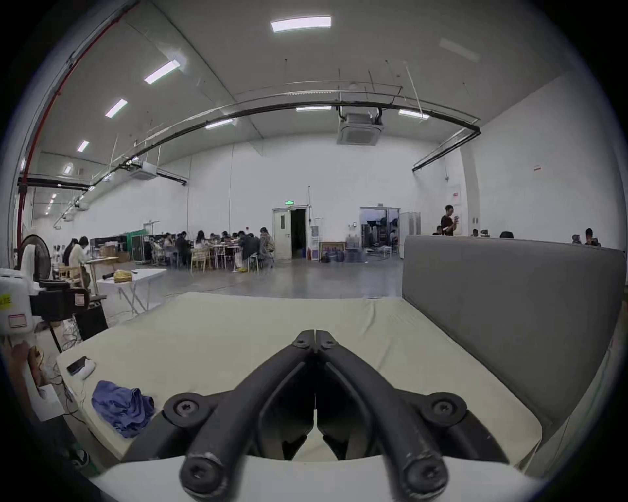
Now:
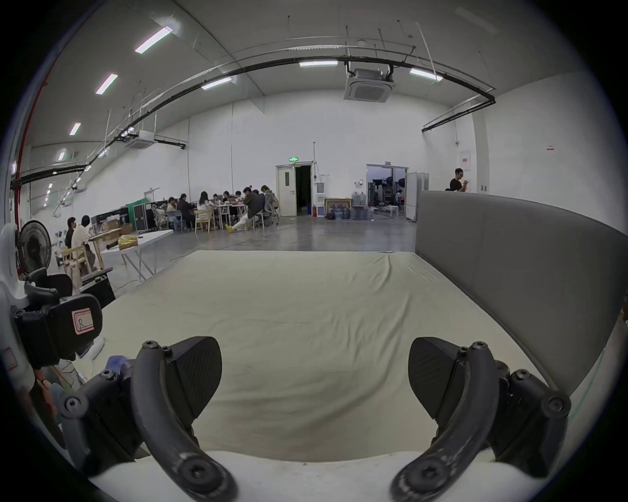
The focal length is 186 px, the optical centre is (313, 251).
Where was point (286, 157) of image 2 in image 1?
[282, 200]
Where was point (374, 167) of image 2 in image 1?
[367, 209]
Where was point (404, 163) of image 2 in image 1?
[396, 203]
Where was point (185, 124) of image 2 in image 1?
[187, 161]
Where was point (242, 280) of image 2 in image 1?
[229, 325]
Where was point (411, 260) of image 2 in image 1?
[398, 306]
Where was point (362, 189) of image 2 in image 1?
[356, 231]
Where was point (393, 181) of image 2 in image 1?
[387, 221]
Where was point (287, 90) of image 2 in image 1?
[284, 134]
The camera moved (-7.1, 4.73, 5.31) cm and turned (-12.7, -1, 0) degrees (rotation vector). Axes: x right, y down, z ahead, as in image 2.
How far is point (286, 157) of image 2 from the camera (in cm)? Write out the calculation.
In image 1: (282, 200)
Lens distortion: too large to triangulate
Estimated depth ~ 659.5 cm
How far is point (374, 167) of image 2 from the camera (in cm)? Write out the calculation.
In image 1: (367, 209)
Lens distortion: too large to triangulate
Estimated depth ~ 672.4 cm
